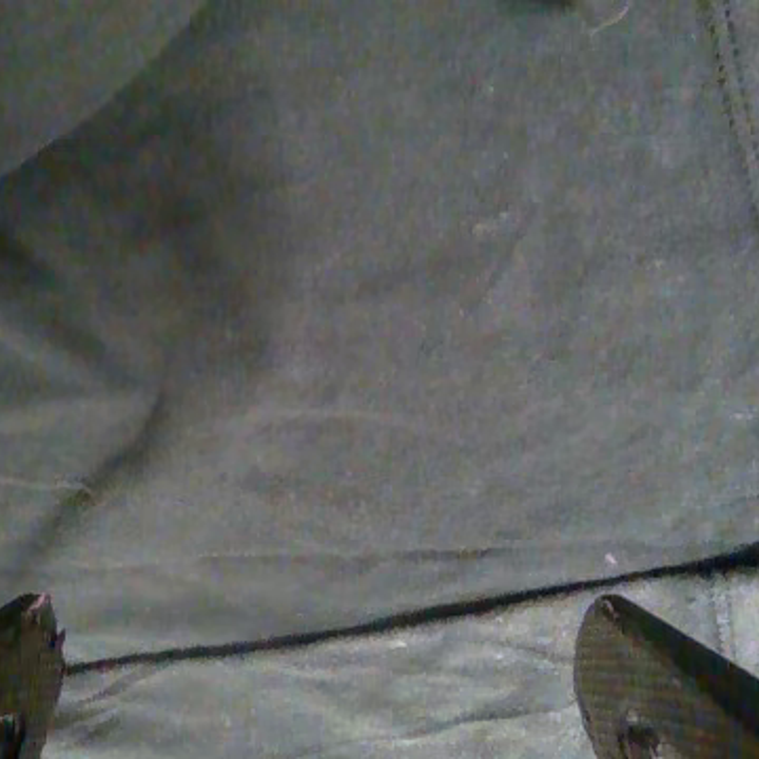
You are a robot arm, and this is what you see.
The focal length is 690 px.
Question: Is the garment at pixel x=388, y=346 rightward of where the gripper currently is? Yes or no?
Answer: yes

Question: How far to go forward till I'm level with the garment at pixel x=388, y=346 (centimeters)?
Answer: 10.1

